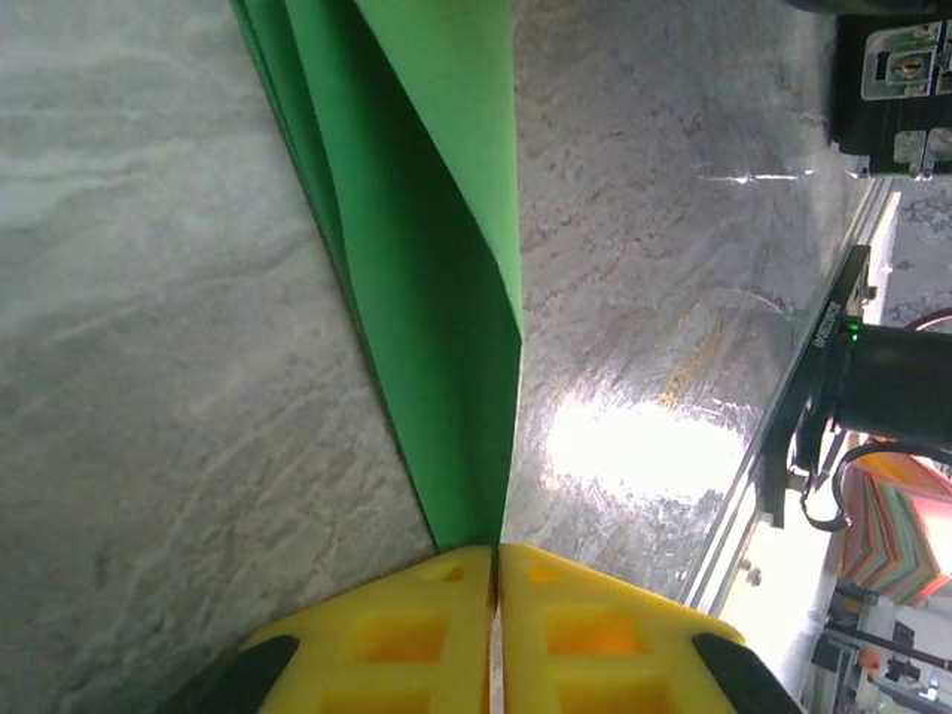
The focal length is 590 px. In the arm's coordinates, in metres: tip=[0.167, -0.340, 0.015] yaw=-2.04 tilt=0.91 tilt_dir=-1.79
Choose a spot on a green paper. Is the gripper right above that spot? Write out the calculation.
Green paper: pixel (391, 97)
Spot straight below the gripper: (458, 561)
Gap right in the image ≈ -0.015 m
Gap up in the image ≈ 0.070 m
Image right, in the arm's axes = (cos(yaw), sin(yaw)) = (cos(-2.04), sin(-2.04)) = (-0.452, -0.892)
Image up, in the arm's axes = (-sin(yaw), cos(yaw)) = (0.892, -0.452)
Move = gap right × image right + gap up × image up = -0.015 × (-0.452, -0.892) + 0.070 × (0.892, -0.452) = (0.069, -0.018) m
New position = tip + move = (0.167, -0.340) + (0.069, -0.018) = (0.236, -0.358) m
Length of the move = √(0.069² + (-0.018)²) = 0.071 m
Lined up (within 0.02 m)? 0.071 ≥ 0.02, so no
